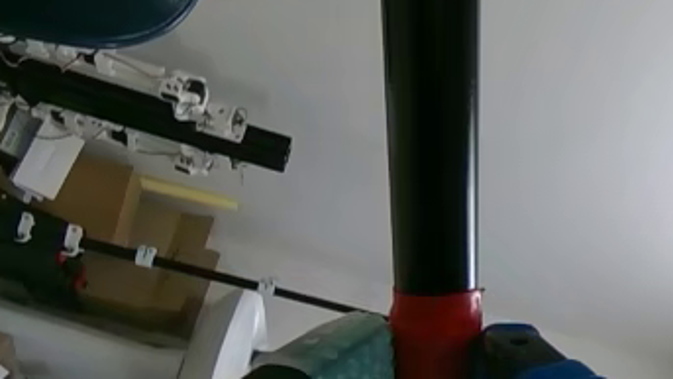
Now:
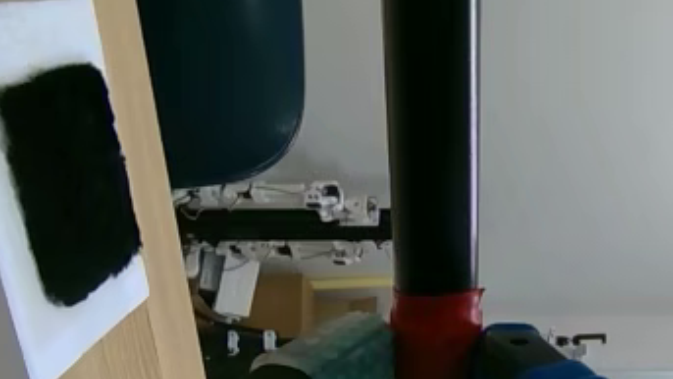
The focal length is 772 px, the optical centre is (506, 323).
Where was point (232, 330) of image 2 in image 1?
[28, 212]
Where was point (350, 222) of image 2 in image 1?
[208, 130]
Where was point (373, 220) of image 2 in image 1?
[236, 136]
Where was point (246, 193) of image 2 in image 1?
[89, 56]
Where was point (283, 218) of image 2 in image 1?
[127, 101]
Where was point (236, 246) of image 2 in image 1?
[59, 114]
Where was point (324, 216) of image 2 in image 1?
[179, 114]
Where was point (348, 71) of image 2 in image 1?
out of view
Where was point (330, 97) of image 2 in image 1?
out of view
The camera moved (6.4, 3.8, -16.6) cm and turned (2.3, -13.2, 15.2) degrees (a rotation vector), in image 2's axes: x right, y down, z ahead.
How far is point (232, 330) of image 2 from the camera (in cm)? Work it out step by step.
Same point in image 1: (28, 212)
Lens distortion: too large to triangulate
Depth ≈ 196.9 cm
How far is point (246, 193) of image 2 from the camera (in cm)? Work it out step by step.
Same point in image 1: (89, 56)
Lens distortion: too large to triangulate
Depth ≈ 195.5 cm
